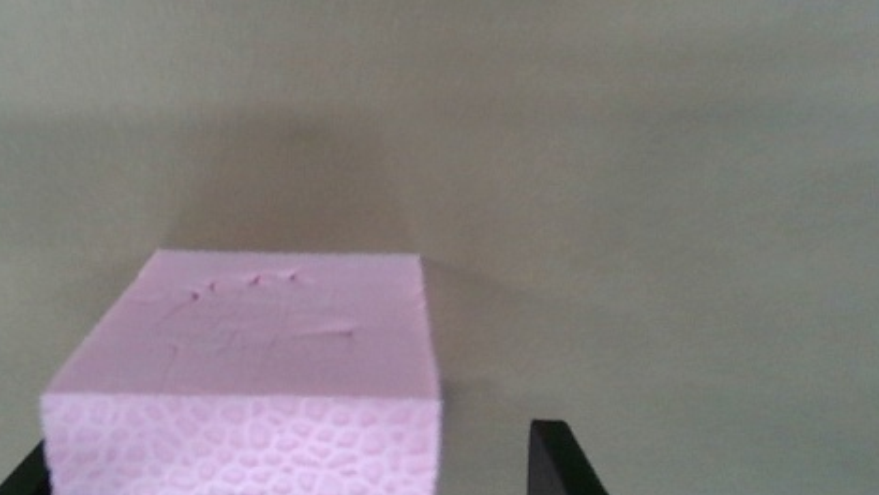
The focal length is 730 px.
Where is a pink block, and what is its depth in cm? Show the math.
Location: (244, 420)
Endpoints: (45, 439), (437, 439)
Apparent span = 437 − 45 = 392 px
True span ≈ 5.8 cm
Depth = focal length × true span ÷ apparent span = 730 × 5.8 ÷ 392 = 10.8 cm
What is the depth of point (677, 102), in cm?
15.2
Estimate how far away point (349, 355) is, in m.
0.117
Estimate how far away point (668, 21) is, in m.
0.148
